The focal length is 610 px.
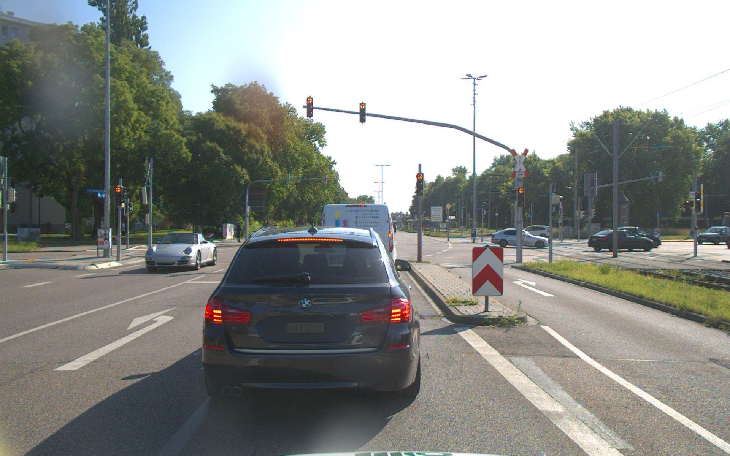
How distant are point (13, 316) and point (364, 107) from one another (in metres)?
18.1

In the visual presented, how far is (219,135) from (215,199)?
5.73 meters

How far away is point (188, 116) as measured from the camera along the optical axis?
196 feet

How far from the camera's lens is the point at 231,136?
57.6m

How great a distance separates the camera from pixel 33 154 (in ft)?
167

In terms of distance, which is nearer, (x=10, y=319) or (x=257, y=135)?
(x=10, y=319)

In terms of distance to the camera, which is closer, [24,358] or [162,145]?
[24,358]

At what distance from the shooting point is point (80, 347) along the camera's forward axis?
7.80m

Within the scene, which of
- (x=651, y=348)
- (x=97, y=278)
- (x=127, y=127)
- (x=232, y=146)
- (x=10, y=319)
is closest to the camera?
(x=651, y=348)

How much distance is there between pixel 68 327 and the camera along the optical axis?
30.7 feet

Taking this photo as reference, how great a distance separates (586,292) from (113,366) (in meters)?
11.1

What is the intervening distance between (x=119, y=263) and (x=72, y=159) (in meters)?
32.1

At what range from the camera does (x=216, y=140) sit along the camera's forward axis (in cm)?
5697

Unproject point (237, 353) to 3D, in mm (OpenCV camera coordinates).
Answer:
(-984, 909, 4524)

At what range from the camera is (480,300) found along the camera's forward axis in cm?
1173

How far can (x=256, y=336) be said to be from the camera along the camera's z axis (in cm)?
449

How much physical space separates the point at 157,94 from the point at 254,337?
52538 mm

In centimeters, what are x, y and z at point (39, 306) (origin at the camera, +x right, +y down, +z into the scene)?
(-655, 155, 1212)

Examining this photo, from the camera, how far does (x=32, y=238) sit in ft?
165

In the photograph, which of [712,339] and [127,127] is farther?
[127,127]

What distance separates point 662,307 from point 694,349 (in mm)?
4456

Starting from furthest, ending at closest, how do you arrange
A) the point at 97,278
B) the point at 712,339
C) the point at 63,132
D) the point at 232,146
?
the point at 232,146 > the point at 63,132 > the point at 97,278 > the point at 712,339

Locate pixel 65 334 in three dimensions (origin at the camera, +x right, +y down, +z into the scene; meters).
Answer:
(-4.38, 1.51, 8.80)
